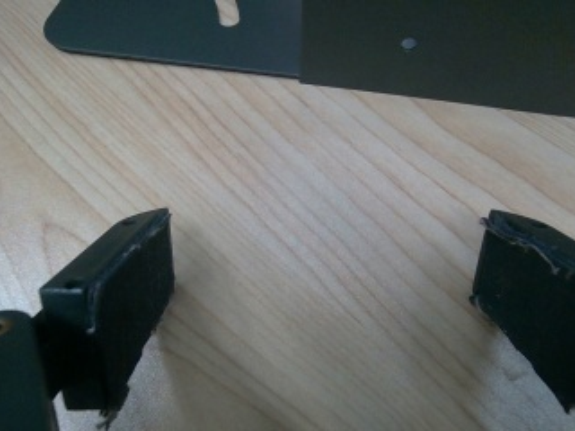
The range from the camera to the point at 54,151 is 4.8 inches.
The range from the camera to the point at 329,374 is 3.6 inches.
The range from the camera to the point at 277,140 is 4.9 inches.
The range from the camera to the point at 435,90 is 5.1 inches.
